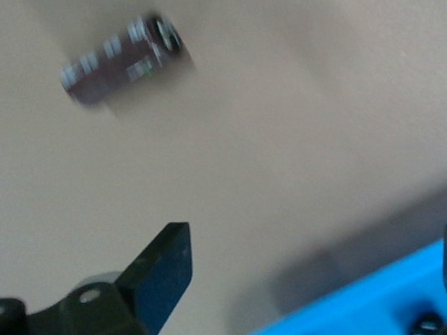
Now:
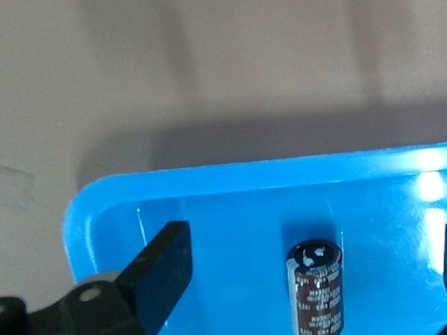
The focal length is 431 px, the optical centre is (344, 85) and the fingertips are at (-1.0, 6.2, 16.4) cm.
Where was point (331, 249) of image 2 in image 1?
[438, 321]
